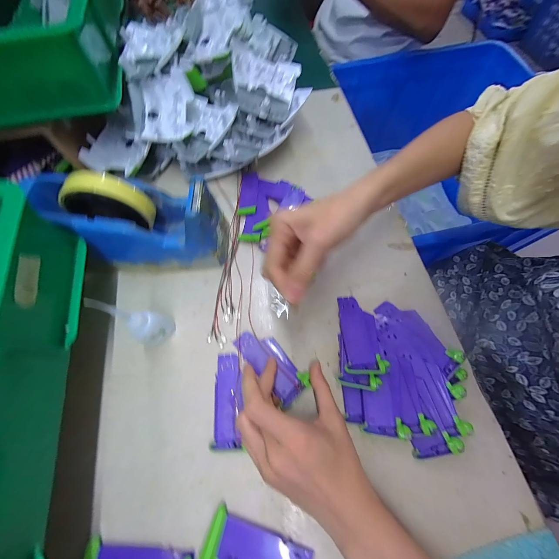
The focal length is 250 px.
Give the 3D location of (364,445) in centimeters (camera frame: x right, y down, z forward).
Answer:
(8.4, 16.3, 24.1)

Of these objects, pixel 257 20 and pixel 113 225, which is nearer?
pixel 113 225

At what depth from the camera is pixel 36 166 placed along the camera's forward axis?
1.184ft

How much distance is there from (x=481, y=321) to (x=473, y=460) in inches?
8.40

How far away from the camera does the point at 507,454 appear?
0.770 feet

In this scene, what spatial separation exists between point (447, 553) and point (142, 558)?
10.06 inches

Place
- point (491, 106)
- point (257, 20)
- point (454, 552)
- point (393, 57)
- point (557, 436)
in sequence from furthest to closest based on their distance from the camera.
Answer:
1. point (393, 57)
2. point (257, 20)
3. point (557, 436)
4. point (491, 106)
5. point (454, 552)

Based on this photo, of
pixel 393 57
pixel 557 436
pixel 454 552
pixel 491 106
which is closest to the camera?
pixel 454 552

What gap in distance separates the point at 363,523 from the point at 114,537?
210 mm

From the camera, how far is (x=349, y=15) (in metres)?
0.57

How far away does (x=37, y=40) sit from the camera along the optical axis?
0.23m

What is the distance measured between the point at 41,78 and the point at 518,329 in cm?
60.7

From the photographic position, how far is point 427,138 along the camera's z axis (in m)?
0.26

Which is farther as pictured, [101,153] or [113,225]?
[101,153]

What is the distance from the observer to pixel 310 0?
685 mm

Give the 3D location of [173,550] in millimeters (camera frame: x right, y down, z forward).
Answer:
(-90, 229, 208)

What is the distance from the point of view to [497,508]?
8.62 inches

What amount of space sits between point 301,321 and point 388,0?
0.63 metres

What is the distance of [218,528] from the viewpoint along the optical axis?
0.694 ft

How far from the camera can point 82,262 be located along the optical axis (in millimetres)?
243

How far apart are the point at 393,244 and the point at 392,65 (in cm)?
51.5

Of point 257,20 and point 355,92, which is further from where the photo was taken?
point 355,92

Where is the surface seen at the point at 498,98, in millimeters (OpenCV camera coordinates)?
(234, -194, 262)
